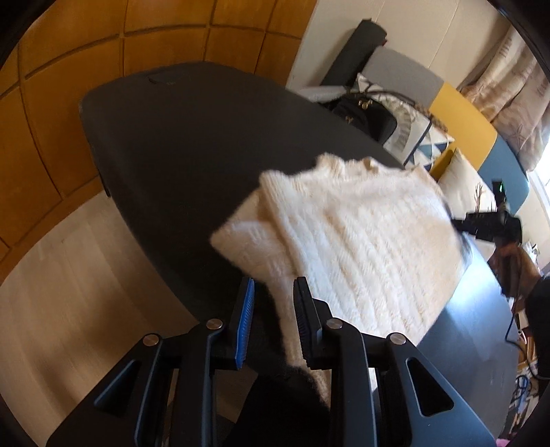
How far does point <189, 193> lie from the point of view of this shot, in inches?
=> about 9 inches
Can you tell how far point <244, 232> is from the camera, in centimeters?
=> about 18 centimeters
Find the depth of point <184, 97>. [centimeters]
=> about 39 centimeters
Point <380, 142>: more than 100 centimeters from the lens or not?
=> no
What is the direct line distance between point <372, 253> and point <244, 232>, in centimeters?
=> about 13 centimeters
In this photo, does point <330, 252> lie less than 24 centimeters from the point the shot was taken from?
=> yes
